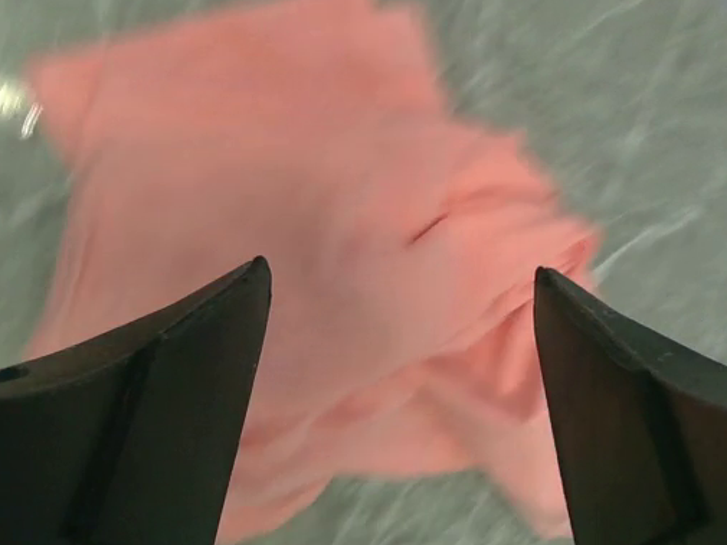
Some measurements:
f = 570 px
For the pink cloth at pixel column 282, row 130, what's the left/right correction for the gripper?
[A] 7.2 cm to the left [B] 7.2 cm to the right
[A]
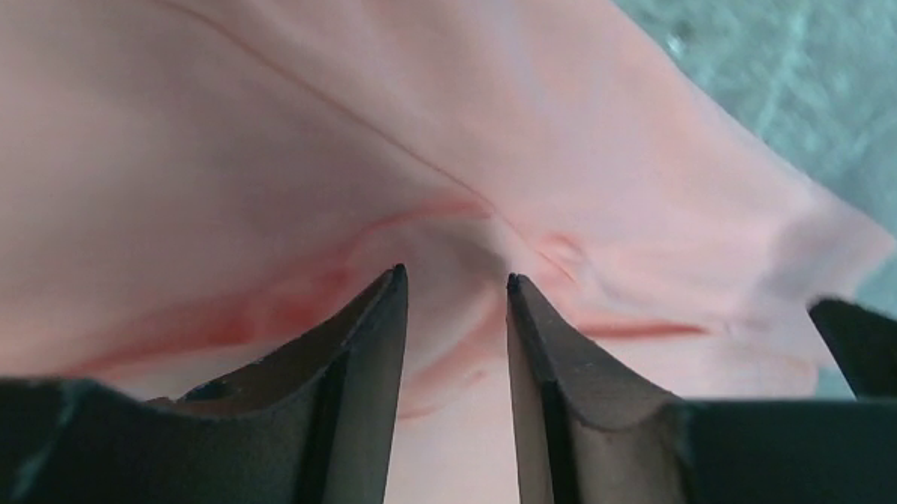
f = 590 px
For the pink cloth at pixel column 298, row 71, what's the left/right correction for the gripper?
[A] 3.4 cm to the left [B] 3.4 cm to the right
[A]
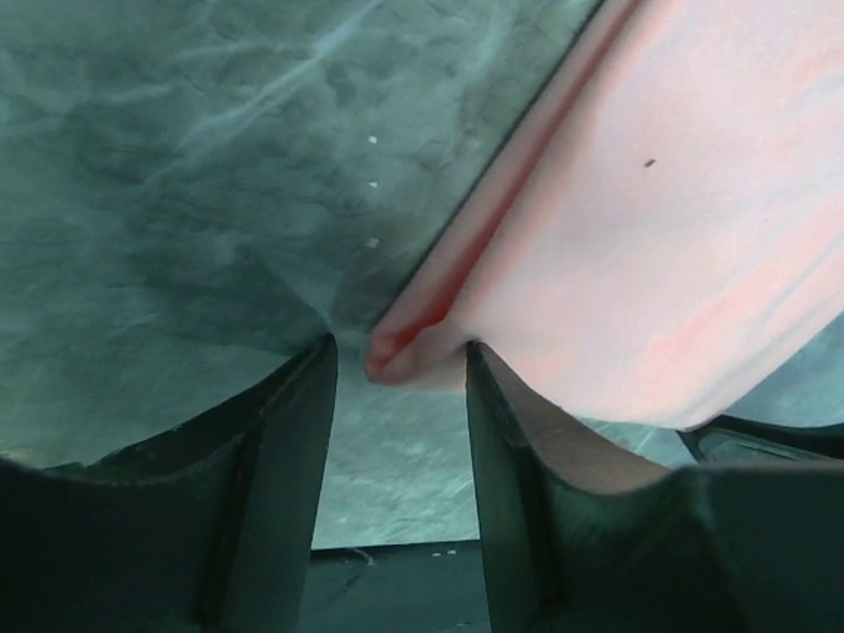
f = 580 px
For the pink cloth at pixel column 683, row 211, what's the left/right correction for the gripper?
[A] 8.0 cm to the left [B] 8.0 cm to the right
[B]
